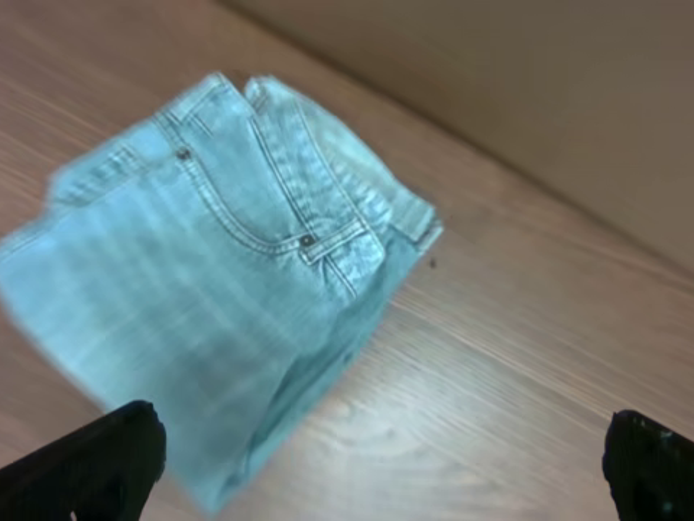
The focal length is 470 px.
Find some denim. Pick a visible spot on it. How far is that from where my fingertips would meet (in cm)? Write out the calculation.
Where the fingertips would meet: at (380, 428), depth ≈ 9.5 cm
Denim: at (198, 277), depth ≈ 32.6 cm
Forward = object depth - fingertip depth = 32.6 - 9.5 = 23.1 cm
Right of the fingertips ≈ -12.9 cm
Down from the fingertips ≈ -2.3 cm
Distance = √(forward² + right² + down²) = √(23.1² + (-12.9)² + (-2.3)²) = 26.6 cm
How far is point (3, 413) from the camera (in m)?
0.331
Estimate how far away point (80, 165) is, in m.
0.341
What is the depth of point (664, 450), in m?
0.076
